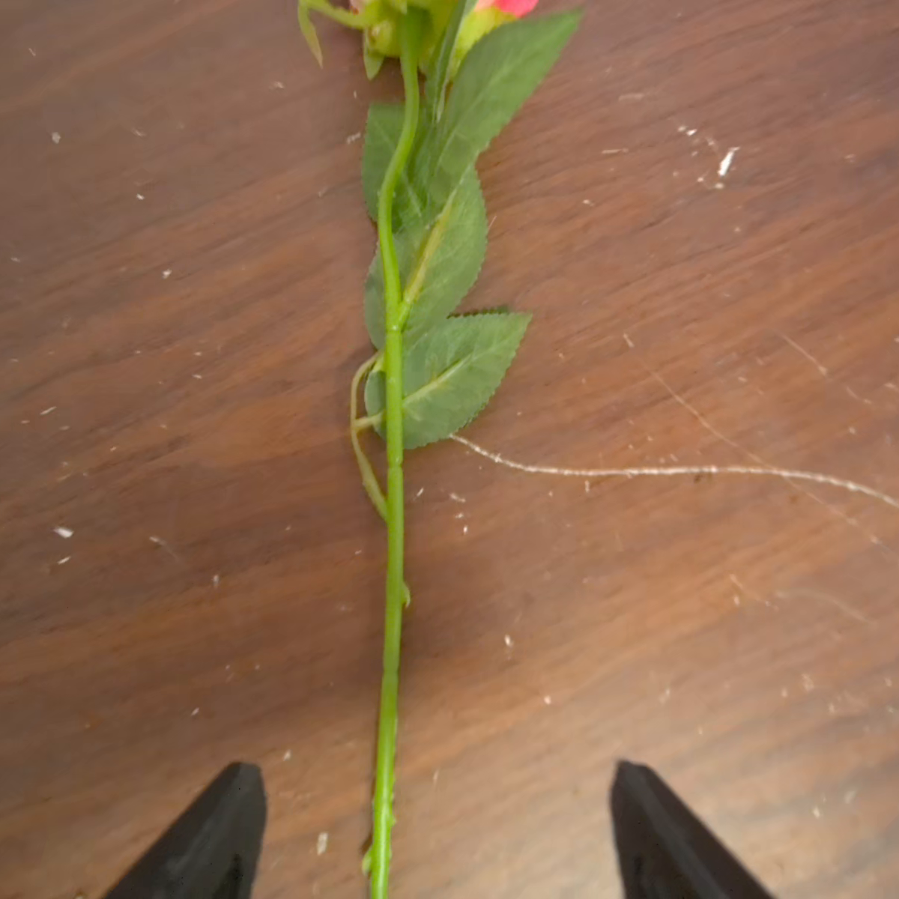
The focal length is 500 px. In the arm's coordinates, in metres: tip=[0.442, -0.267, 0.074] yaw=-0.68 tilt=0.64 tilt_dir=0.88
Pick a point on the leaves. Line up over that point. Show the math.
Leaves: pixel (452, 373)
Spot straight below the gripper: (430, 704)
Gap right in the image ≈ 0.006 m
Gap up in the image ≈ 0.091 m
Image right, in the arm's axes = (cos(yaw), sin(yaw)) = (cos(-0.68), sin(-0.68)) = (0.778, -0.629)
Image up, in the arm's axes = (-sin(yaw), cos(yaw)) = (0.629, 0.778)
Move = gap right × image right + gap up × image up = 0.006 × (0.778, -0.629) + 0.091 × (0.629, 0.778) = (0.062, 0.067) m
Goal = tip + move = (0.442, -0.267) + (0.062, 0.067) = (0.504, -0.200) m
Length of the move = √(0.062² + 0.067²) = 0.091 m
Lined up before the move (within 0.02 m)? 0.091 ≥ 0.02, so no
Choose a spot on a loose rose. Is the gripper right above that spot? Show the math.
Loose rose: pixel (394, 545)
Spot straight below the gripper: (430, 704)
Gap right in the image ≈ -0.010 m
Gap up in the image ≈ 0.043 m
Image right, in the arm's axes = (cos(yaw), sin(yaw)) = (cos(-0.68), sin(-0.68)) = (0.778, -0.629)
Image up, in the arm's axes = (-sin(yaw), cos(yaw)) = (0.629, 0.778)
Move = gap right × image right + gap up × image up = -0.010 × (0.778, -0.629) + 0.043 × (0.629, 0.778) = (0.019, 0.040) m
Goal = tip + move = (0.442, -0.267) + (0.019, 0.040) = (0.461, -0.227) m
Length of the move = √(0.019² + 0.040²) = 0.044 m
Lined up (within 0.02 m)? 0.044 ≥ 0.02, so no
